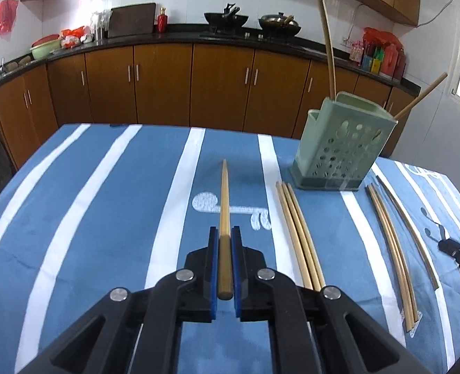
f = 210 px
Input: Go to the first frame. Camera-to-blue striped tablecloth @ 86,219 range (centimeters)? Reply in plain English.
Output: Approximately 22.2 centimeters.
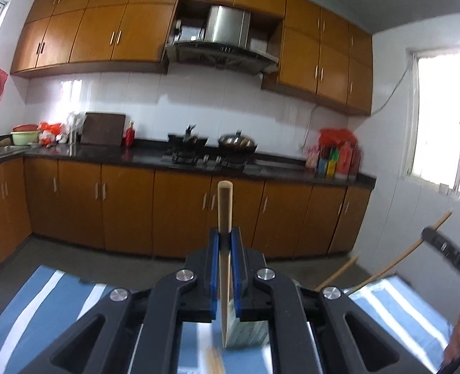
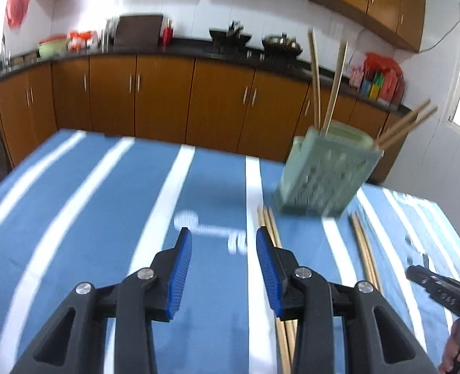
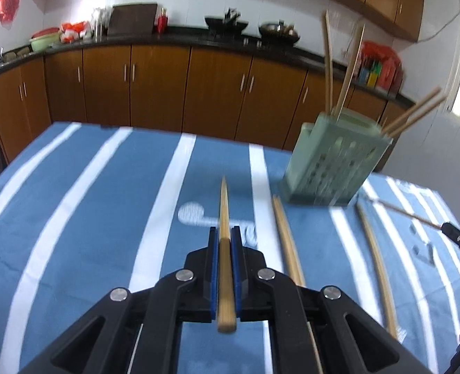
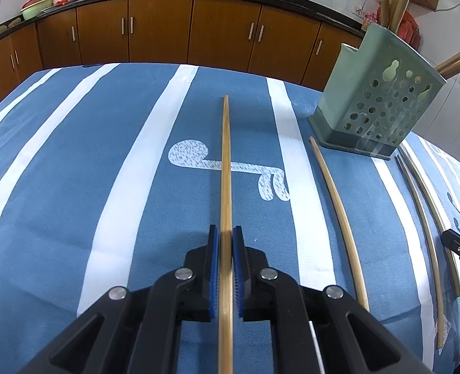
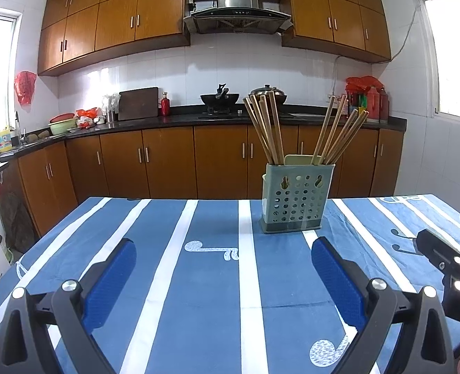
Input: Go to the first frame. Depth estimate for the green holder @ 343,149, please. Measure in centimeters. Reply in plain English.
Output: Depth: 26.9 centimeters.
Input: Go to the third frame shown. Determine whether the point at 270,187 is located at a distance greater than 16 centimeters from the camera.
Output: yes
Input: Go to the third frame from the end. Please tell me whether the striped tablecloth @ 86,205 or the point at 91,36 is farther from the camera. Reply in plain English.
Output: Looks like the point at 91,36.
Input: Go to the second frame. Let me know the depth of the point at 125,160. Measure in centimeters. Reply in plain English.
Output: About 129.1 centimeters from the camera.
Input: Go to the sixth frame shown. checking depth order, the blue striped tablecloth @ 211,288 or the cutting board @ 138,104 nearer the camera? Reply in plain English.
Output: The blue striped tablecloth is in front.
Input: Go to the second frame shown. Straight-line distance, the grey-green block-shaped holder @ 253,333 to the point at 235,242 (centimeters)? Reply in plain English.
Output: It comes to 34.2 centimeters.
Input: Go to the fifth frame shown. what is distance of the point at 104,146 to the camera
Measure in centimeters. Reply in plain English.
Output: Estimated at 16.1 centimeters.
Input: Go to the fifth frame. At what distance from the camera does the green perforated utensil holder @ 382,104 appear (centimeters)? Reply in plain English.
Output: 16.8 centimeters.
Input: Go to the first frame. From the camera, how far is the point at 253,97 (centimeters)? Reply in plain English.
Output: Somewhere near 133.3 centimeters.
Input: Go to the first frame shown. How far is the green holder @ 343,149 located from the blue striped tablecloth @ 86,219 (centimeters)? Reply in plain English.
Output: Close to 35.6 centimeters.
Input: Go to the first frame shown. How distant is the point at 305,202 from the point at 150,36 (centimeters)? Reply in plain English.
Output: About 146.6 centimeters apart.
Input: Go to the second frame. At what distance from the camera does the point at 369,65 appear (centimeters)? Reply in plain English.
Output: The depth is 164.0 centimeters.
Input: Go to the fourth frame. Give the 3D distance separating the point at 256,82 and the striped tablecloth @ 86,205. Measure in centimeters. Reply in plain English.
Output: Close to 128.5 centimeters.
